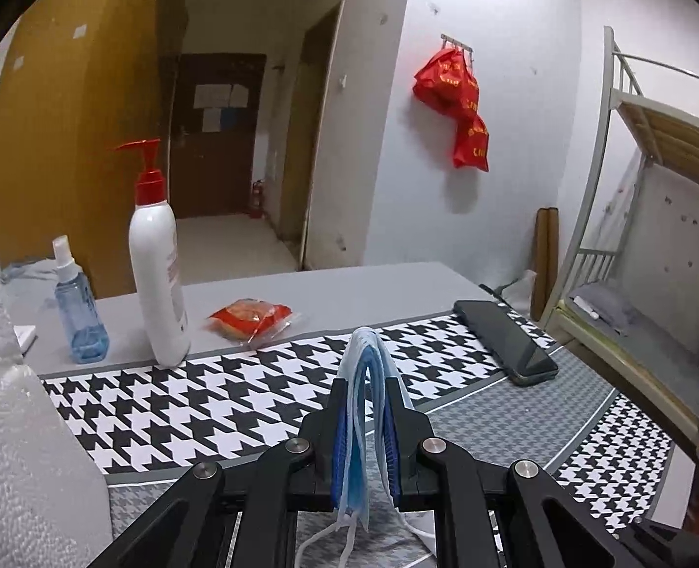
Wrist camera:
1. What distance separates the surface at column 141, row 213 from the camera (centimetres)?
19.2 centimetres.
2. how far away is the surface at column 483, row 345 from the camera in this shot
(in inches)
13.3 inches.
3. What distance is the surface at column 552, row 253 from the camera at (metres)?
1.891 metres.
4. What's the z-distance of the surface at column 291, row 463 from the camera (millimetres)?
66 millimetres.
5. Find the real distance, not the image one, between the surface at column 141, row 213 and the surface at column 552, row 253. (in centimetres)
239.2 centimetres.
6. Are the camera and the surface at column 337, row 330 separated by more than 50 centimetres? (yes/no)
No.
